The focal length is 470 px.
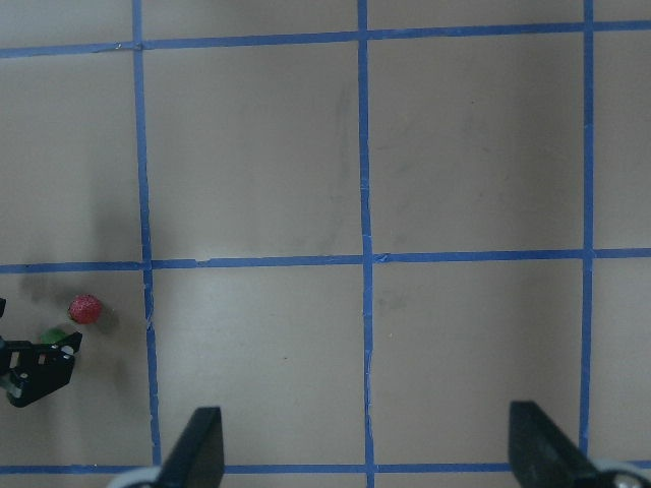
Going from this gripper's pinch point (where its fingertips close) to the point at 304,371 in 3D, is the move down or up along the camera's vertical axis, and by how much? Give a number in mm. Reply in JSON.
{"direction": "down", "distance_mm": 82}

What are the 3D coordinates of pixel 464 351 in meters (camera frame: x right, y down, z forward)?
(0.150, 0.115, 0.515)

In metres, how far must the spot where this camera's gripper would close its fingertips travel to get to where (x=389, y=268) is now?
0.36

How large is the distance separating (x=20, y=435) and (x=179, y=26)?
0.49 meters

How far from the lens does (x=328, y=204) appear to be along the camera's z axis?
508 millimetres

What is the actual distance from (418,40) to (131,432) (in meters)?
0.53

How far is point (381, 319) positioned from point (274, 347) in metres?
0.12

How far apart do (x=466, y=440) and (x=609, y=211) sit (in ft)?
0.96

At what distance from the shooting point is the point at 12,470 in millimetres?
545

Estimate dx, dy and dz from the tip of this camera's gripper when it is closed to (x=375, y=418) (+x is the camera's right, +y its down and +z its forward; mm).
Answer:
(42, 134, 364)

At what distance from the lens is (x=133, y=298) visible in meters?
0.52

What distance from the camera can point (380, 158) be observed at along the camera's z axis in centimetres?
50.2

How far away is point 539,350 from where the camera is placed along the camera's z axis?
51.2 cm

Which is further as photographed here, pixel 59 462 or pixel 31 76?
pixel 59 462

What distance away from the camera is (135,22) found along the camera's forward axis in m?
0.50

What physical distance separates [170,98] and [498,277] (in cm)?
40.1

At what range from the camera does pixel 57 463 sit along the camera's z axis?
54.2cm

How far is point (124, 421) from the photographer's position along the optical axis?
0.54 m

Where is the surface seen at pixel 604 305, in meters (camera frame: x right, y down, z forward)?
(0.298, 0.064, 0.506)

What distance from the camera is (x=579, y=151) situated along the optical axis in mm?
494

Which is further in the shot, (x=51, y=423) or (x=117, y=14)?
(x=51, y=423)

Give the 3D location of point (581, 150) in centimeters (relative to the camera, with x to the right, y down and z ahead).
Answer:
(26.7, -10.0, 49.4)

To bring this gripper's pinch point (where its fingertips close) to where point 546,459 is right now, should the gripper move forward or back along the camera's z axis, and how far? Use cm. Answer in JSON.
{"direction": "back", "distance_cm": 4.1}

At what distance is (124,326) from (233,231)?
0.537 ft
